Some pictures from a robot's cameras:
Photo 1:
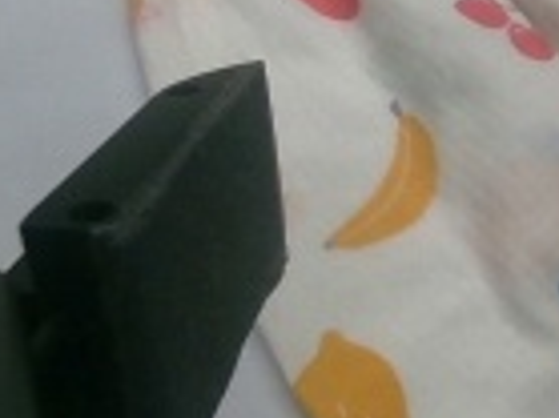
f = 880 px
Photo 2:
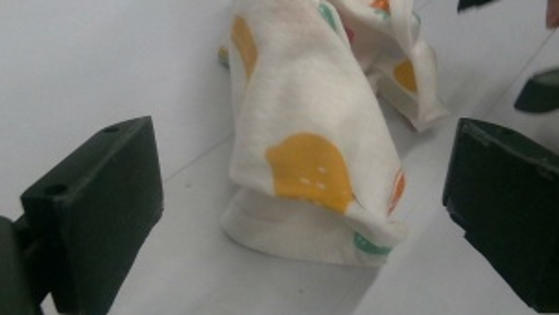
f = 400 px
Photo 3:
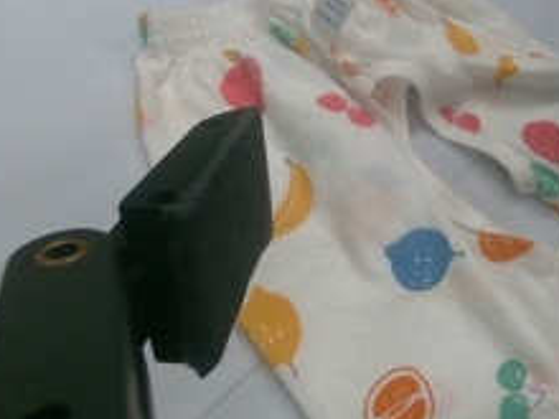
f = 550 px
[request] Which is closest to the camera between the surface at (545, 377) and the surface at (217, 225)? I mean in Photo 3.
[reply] The surface at (217, 225)
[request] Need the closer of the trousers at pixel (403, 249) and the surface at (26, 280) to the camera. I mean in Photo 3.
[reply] The surface at (26, 280)
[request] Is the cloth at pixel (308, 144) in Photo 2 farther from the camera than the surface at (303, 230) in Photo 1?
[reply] Nope
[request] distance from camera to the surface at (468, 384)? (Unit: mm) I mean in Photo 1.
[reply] 191 millimeters
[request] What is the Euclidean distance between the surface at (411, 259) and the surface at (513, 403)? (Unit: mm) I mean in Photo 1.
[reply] 41 millimeters
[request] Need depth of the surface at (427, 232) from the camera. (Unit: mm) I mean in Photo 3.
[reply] 252 millimeters
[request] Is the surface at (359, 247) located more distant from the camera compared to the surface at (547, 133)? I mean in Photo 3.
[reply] Nope
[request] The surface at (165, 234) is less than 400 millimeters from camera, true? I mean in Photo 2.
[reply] Yep
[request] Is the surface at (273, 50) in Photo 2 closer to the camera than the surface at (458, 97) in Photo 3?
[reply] Yep
